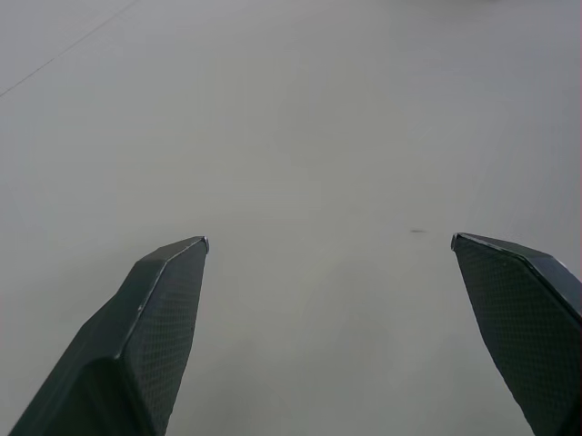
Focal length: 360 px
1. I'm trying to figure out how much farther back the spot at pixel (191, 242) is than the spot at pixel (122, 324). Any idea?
0.030 meters
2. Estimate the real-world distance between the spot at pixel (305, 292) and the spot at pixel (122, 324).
0.076 meters
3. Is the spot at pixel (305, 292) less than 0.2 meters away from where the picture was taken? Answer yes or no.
Yes
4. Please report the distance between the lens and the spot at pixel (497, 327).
0.078 meters
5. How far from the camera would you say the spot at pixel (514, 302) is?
0.072 meters
